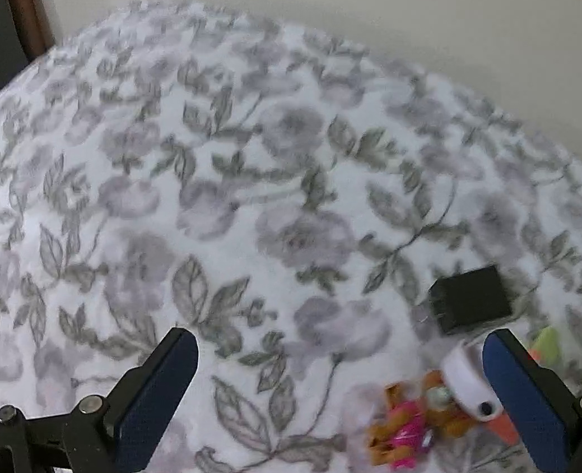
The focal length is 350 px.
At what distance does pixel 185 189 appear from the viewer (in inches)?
11.31

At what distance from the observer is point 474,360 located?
186mm

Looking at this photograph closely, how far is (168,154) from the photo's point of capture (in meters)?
0.307

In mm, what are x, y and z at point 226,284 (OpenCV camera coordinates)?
(-47, 35, 245)

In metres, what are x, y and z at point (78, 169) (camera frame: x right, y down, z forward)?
(-0.220, -0.066, 0.300)

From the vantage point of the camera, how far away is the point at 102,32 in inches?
17.82

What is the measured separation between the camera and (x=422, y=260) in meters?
0.255

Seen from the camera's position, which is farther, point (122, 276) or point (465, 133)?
point (465, 133)

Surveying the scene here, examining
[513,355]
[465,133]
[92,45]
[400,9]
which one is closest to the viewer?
[513,355]

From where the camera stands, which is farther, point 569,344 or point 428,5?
point 428,5

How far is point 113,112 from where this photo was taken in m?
0.341

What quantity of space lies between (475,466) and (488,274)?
0.469ft

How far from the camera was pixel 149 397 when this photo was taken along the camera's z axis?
7.9 cm

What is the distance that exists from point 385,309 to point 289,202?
11.4 centimetres

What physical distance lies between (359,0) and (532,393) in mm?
466

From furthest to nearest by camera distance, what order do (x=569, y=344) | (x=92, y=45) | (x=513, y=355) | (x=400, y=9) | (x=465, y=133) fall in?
(x=92, y=45)
(x=400, y=9)
(x=465, y=133)
(x=569, y=344)
(x=513, y=355)

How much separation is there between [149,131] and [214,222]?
0.139m

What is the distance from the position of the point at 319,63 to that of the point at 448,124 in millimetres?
171

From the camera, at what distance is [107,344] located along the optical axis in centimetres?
22.0

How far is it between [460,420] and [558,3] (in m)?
0.422

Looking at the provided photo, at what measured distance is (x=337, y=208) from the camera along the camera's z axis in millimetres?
278

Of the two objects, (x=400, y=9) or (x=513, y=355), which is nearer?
(x=513, y=355)

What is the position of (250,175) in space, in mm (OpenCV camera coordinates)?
(-36, -53, 294)
